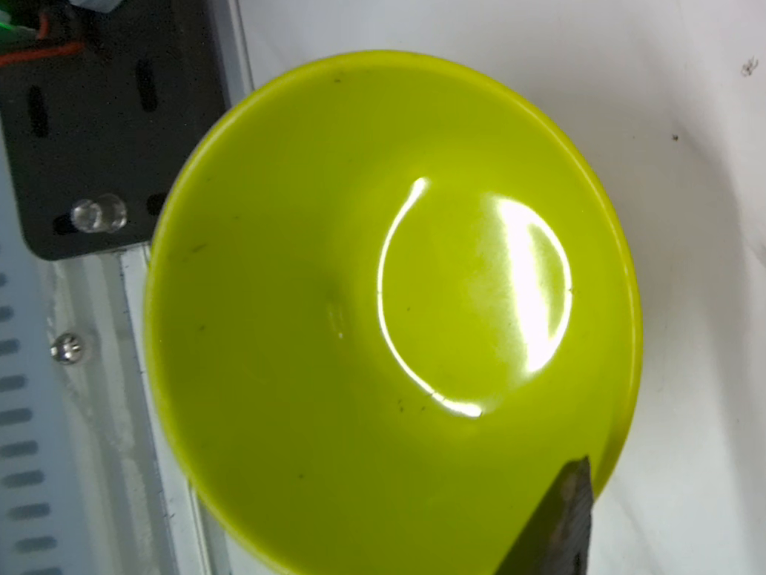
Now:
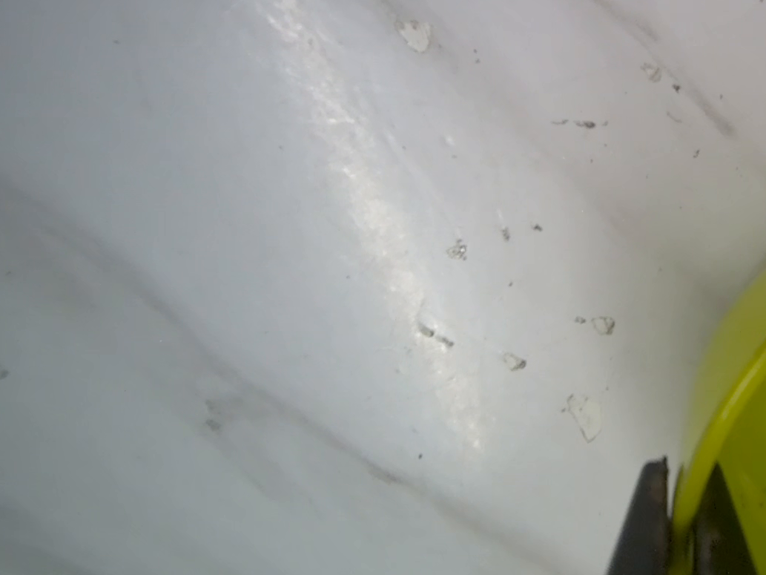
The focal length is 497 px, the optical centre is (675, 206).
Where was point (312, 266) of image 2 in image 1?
[735, 509]
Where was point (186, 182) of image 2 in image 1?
[671, 434]
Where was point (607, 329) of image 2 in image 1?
out of view
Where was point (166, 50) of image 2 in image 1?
[684, 348]
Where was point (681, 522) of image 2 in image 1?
on the gripper
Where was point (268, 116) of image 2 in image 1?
[734, 399]
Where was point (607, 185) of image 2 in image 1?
out of view
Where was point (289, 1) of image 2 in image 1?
out of view
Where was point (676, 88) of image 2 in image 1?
out of view
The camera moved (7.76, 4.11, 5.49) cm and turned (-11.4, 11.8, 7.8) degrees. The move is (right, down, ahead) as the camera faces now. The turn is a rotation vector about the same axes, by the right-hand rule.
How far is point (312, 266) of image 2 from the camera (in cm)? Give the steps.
In image 1: (735, 509)
Lens distortion: small, but non-square pixels can throw off triangulation
Depth by eye: about 11.3 cm
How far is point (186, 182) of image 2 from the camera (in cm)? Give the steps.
In image 1: (671, 434)
Lens distortion: small, but non-square pixels can throw off triangulation
Depth by eye: about 10.6 cm
